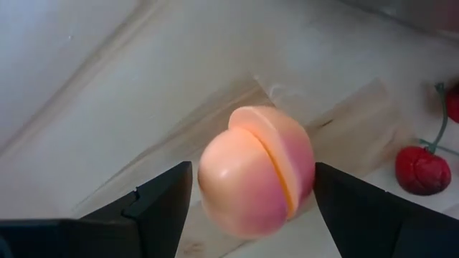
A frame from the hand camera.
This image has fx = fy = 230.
Operator: If the peach-coloured toy fruit at (255, 174) and the small dark red berry at (423, 172) swapped places, which one would move rightward in the picture, the peach-coloured toy fruit at (255, 174) or the small dark red berry at (423, 172)?
Robot: the peach-coloured toy fruit
Operator: If the robot grabbed the peach-coloured toy fruit at (255, 174) when it meant to grab the small dark red berry at (423, 172), did it err to the right or left?
Robot: left
